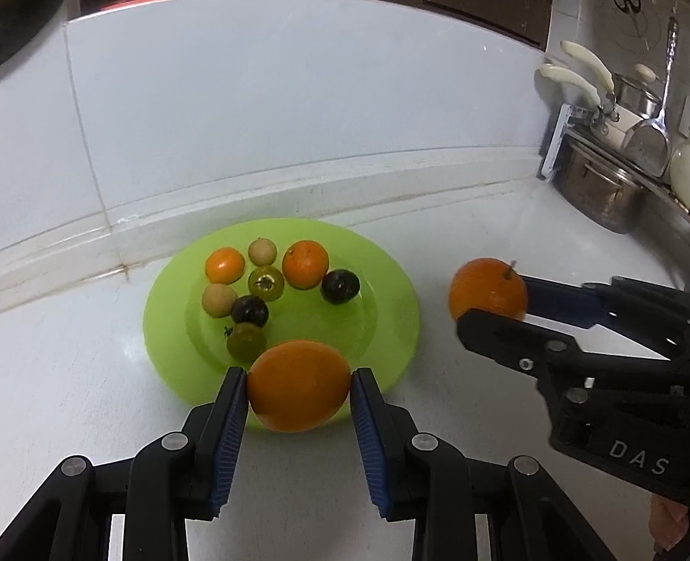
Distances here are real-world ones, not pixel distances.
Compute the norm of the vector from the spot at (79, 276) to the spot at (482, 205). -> 20.3 in
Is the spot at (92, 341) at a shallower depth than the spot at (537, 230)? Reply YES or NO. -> YES
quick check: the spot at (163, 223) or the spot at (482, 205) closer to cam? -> The spot at (163, 223)
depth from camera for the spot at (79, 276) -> 10.7 in
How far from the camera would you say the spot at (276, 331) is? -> 10.4 in
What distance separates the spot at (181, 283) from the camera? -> 10.7 in
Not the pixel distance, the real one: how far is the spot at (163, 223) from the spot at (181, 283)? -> 2.8 in
